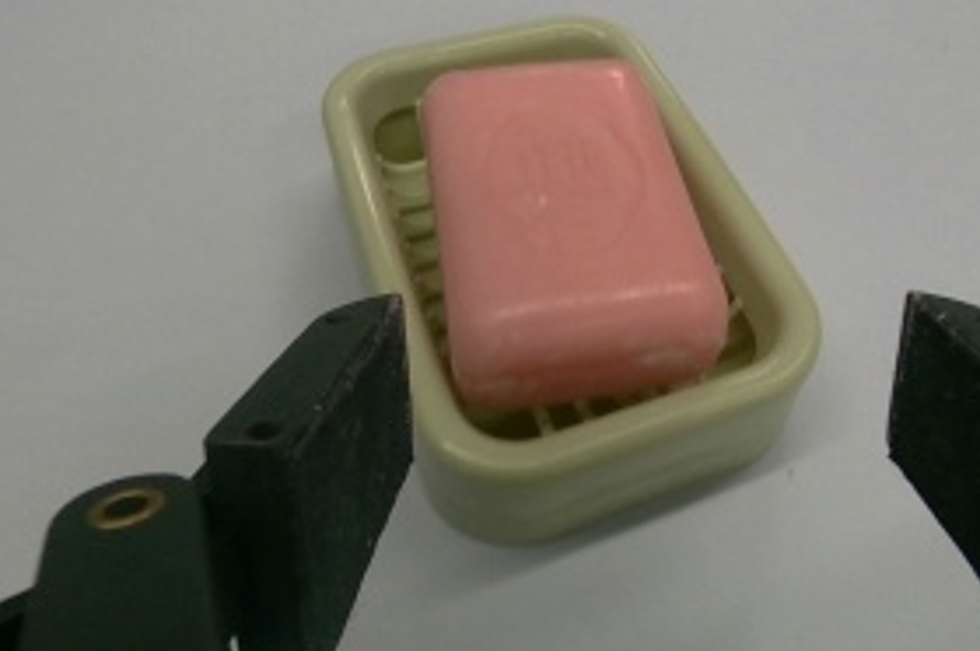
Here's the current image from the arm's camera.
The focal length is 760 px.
width of the pink soap bar (centimeters):
5.1
estimated depth of the pink soap bar (centimeters):
14.3
